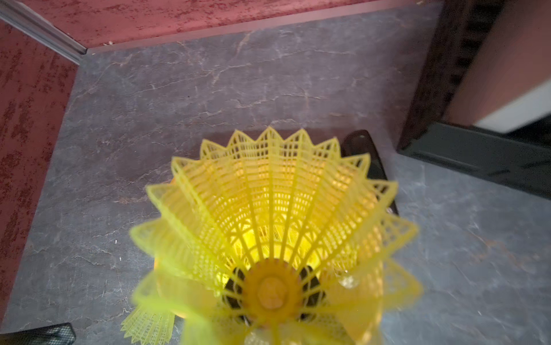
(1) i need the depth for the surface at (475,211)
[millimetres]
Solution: 213 mm
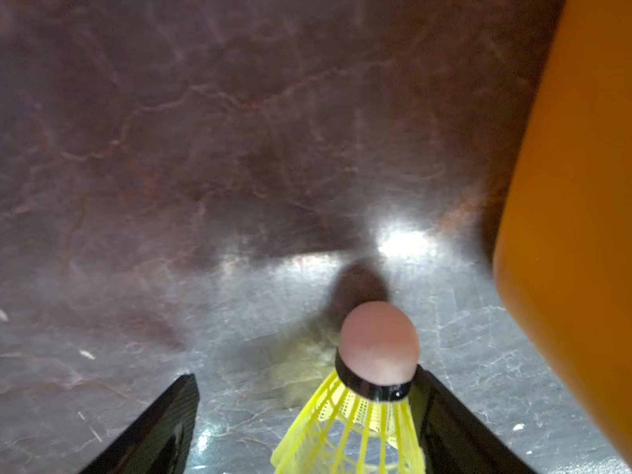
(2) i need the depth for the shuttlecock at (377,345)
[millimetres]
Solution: 88 mm
